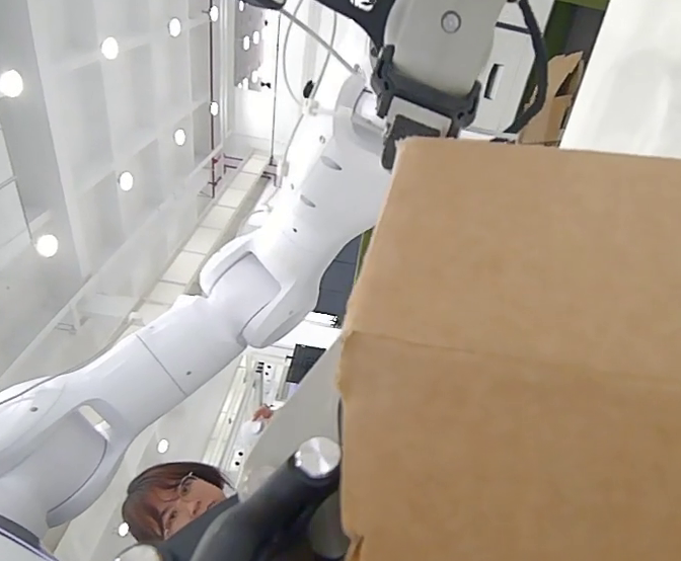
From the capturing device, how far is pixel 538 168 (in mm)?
108

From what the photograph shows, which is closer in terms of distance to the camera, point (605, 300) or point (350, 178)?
point (605, 300)

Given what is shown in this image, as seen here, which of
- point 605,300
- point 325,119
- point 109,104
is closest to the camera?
point 605,300

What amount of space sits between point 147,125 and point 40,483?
6584 mm

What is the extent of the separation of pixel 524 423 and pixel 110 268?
21.501ft

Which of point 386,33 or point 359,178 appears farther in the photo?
point 359,178

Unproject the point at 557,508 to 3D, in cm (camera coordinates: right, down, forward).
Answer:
(2.7, 2.8, 5.4)

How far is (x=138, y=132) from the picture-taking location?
243.55 inches

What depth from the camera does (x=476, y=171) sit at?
0.107m

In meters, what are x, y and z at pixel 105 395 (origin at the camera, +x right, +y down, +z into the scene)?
(-0.231, 0.113, 0.484)

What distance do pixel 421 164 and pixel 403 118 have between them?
4.42 inches

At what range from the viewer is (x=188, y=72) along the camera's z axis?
22.307 ft

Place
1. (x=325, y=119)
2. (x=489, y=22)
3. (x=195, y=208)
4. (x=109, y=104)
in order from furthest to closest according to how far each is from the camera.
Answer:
1. (x=195, y=208)
2. (x=109, y=104)
3. (x=325, y=119)
4. (x=489, y=22)

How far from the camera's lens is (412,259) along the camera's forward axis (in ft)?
0.265

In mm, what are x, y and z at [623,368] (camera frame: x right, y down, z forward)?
(40, 12, 63)

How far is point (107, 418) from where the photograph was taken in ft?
1.604

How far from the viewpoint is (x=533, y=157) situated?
0.112 meters

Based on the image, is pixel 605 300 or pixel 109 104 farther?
pixel 109 104

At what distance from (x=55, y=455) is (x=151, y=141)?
6575 mm

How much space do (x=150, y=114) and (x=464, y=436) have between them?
6.999 metres

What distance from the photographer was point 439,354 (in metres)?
0.066

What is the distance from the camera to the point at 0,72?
469.5 centimetres

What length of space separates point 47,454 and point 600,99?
60.6 cm
